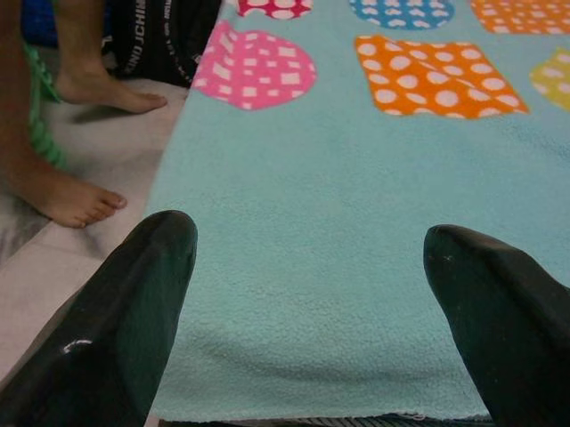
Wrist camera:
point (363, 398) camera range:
18.8 centimeters
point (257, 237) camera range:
22.4 centimeters
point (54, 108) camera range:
96.5 centimeters
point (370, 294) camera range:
20.3 centimeters
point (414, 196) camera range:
25.0 centimeters
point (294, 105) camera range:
31.3 centimeters
